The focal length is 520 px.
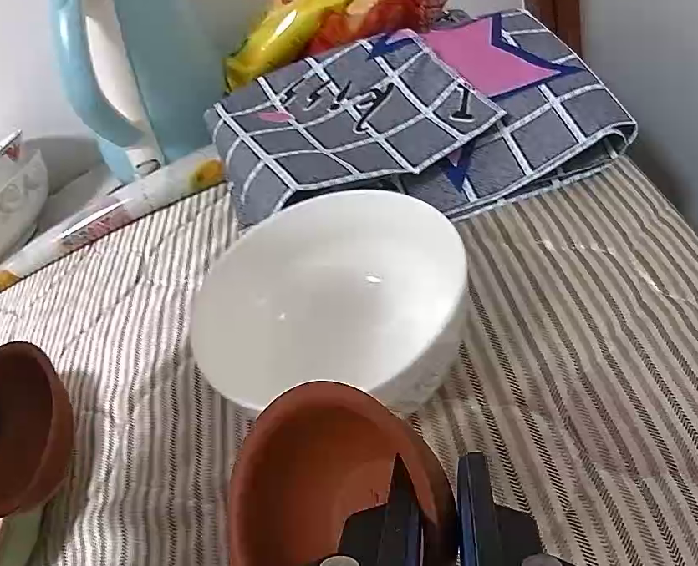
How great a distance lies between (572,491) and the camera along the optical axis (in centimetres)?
17.5

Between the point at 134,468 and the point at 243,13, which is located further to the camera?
the point at 243,13

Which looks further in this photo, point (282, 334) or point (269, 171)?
point (269, 171)

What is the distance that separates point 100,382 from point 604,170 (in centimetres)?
35.4

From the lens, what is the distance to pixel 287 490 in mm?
124

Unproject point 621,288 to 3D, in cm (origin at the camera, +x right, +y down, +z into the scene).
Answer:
(13.8, 0.1, 23.8)

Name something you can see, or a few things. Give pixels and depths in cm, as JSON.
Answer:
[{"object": "terracotta bowl", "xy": [330, 487], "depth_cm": 12.4}, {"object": "white bowl", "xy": [338, 303], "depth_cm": 25.5}]

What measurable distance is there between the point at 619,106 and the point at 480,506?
0.283 meters

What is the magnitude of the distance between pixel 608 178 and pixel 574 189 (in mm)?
27

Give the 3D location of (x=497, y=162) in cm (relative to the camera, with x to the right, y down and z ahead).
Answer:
(9.2, -7.8, 31.1)

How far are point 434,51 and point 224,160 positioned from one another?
0.542 ft

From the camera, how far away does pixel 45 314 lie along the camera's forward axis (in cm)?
38.3

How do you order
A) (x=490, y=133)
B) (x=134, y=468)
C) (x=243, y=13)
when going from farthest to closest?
(x=243, y=13) → (x=490, y=133) → (x=134, y=468)

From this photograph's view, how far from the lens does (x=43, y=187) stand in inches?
19.04

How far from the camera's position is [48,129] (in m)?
0.541

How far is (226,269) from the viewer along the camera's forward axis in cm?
24.3

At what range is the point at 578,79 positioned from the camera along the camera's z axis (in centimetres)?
30.0

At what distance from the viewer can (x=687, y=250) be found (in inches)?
9.48
